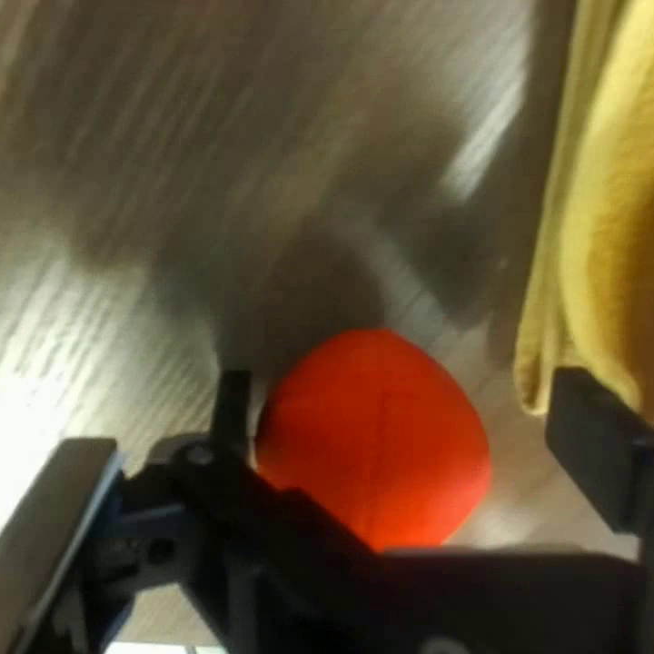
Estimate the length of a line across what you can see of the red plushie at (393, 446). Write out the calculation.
True span ≈ 5.1 cm
Opposite edges: (283, 377), (481, 501)
Apparent span = √((481 − 283)² + (501 − 377)²) = 234 px
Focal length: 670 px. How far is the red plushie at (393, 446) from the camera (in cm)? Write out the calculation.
Distance = focal length × true span ÷ apparent span = 670 × 5.1 ÷ 234 = 14.6 cm
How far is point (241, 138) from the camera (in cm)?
12.3
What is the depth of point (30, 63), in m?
0.107
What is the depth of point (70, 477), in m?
0.107
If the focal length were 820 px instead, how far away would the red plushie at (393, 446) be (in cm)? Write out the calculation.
Distance = focal length × true span ÷ apparent span = 820 × 5.1 ÷ 234 = 17.9 cm
